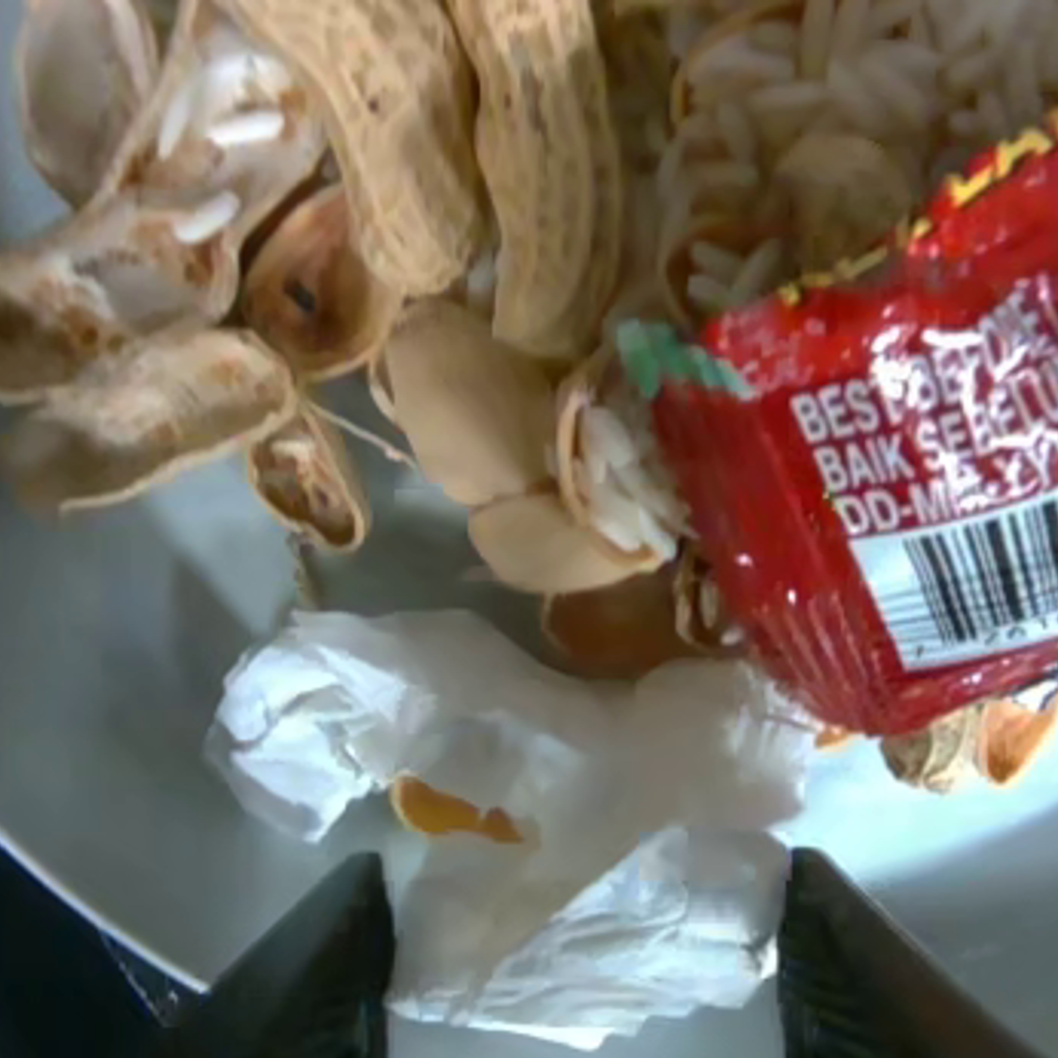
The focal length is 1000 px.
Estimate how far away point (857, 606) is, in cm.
7.2
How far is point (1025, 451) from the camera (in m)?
0.063
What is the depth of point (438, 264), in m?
0.078
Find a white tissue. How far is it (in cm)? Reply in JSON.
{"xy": [585, 931], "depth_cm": 8.6}
